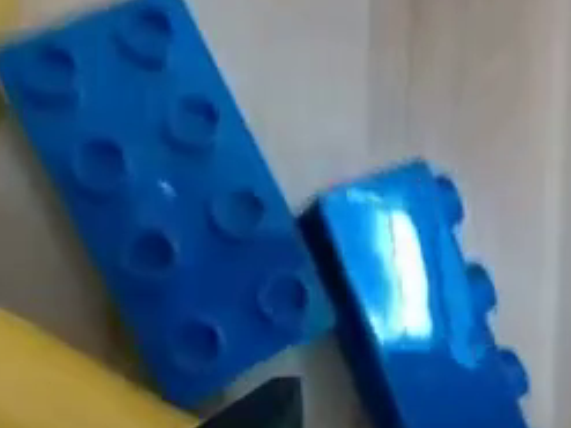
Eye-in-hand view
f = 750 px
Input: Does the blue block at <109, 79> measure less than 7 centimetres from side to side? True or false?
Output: True.
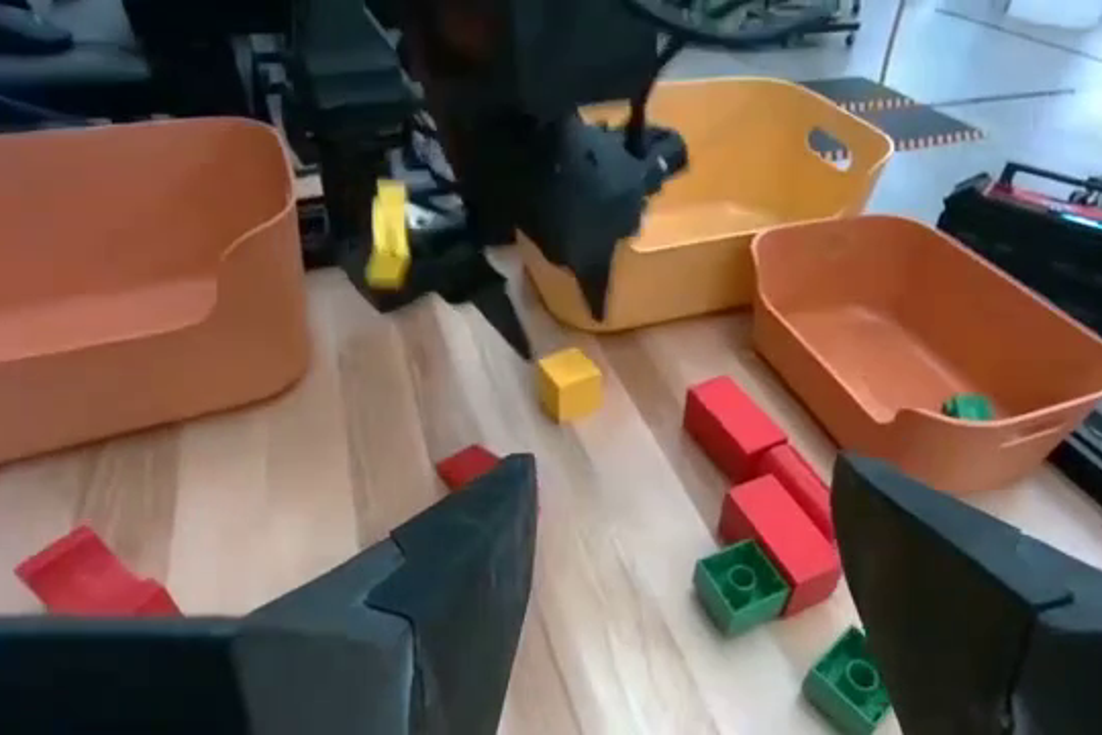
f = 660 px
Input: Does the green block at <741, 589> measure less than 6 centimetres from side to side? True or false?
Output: True.
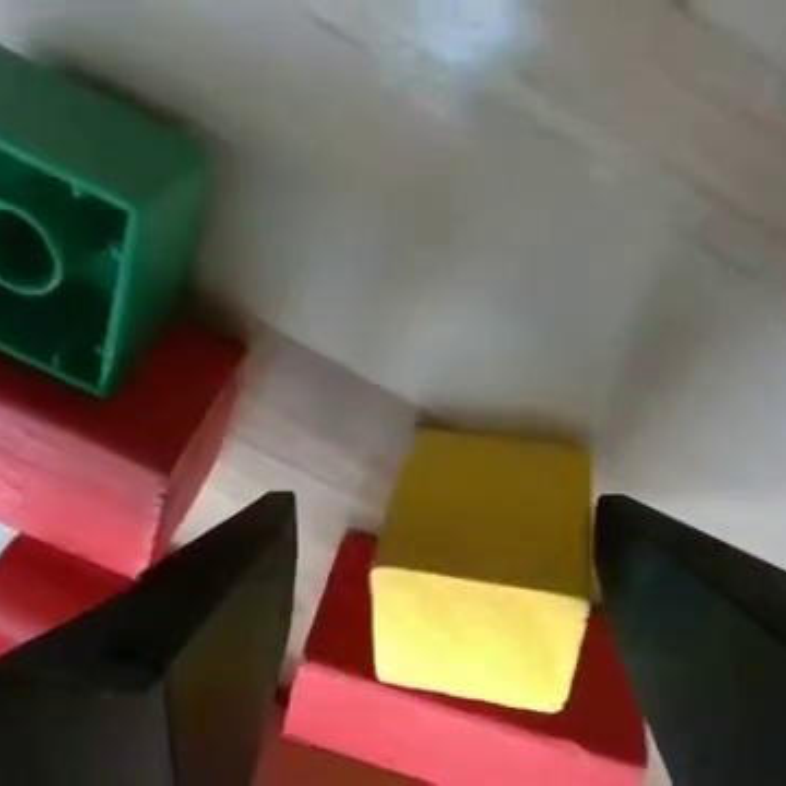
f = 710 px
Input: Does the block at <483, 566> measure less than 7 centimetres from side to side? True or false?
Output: True.
